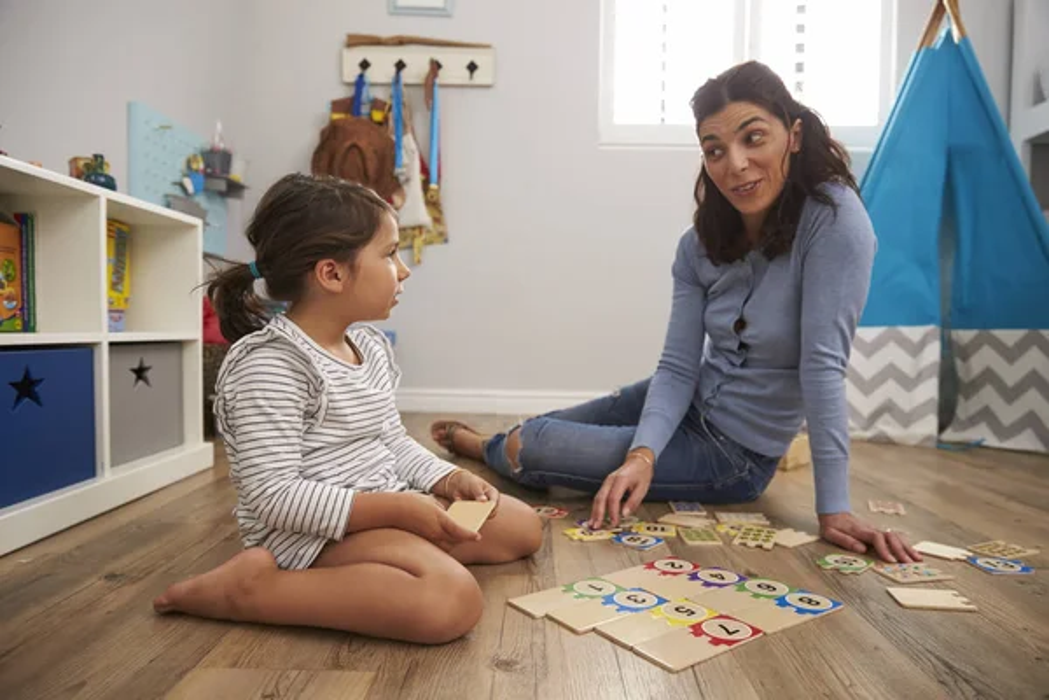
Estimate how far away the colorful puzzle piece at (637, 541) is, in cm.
129.0
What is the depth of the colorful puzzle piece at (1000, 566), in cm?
118.5
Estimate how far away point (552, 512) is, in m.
1.509
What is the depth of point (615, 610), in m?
0.964
